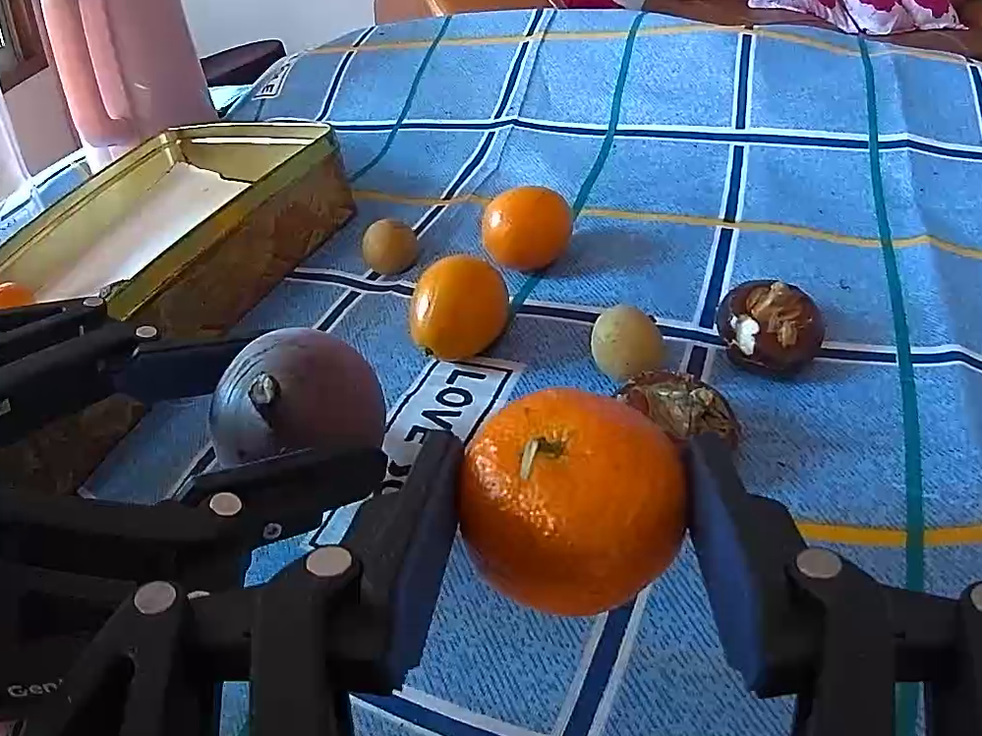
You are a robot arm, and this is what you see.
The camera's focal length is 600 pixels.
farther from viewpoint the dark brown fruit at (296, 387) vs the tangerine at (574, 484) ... The dark brown fruit
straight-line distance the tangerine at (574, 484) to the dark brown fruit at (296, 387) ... 3 in
